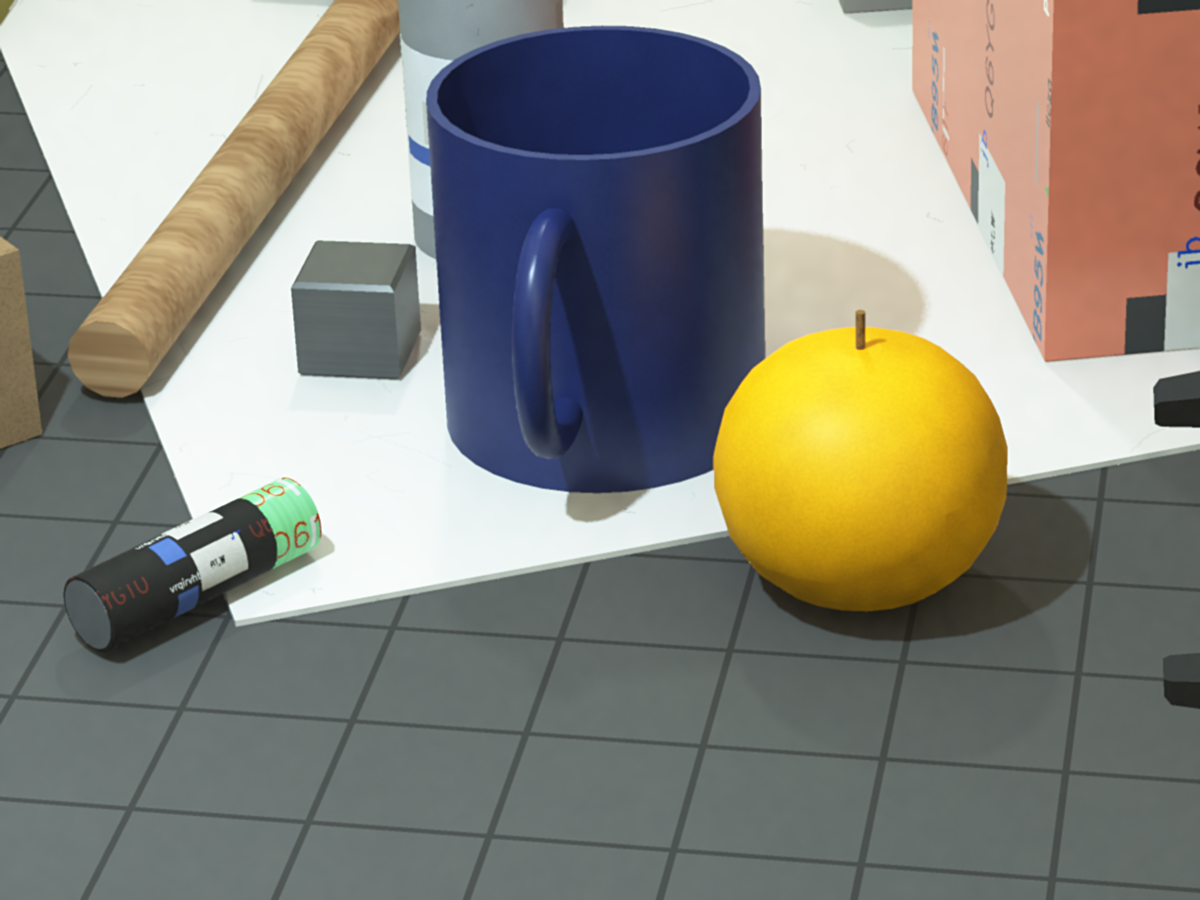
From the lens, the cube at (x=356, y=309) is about 1055 mm away.
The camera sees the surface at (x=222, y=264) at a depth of 1107 mm.
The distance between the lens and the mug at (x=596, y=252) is 968 mm.
